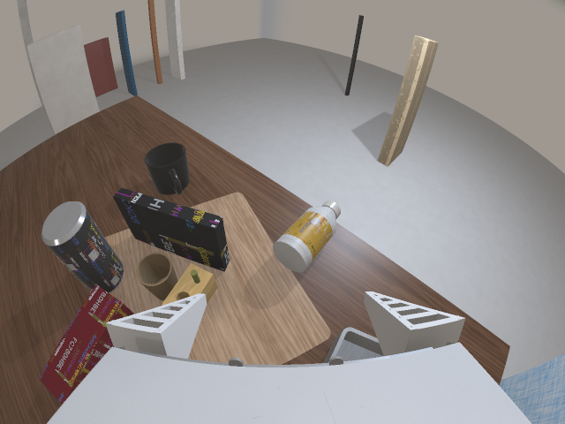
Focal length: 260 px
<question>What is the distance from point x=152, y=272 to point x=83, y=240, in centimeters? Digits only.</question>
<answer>9.9</answer>
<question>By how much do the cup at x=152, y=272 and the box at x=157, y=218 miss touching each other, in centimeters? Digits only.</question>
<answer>2.9</answer>
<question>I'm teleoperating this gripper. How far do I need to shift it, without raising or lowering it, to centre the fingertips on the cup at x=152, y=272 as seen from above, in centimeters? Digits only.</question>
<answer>16.0</answer>
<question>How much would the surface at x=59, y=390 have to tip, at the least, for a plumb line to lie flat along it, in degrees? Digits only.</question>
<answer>90</answer>
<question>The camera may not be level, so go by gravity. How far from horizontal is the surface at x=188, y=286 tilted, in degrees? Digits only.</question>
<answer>0</answer>
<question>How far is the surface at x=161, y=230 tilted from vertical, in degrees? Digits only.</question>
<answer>0</answer>
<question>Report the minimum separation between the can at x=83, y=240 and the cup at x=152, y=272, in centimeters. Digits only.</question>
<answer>4.7</answer>
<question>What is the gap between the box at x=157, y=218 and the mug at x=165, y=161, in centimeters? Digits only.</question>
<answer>7.0</answer>
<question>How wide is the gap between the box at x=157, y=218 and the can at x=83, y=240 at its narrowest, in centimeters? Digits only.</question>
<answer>4.2</answer>
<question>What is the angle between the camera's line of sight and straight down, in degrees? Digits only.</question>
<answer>43</answer>
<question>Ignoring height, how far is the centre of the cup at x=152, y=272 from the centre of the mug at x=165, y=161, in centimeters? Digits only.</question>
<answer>21.6</answer>
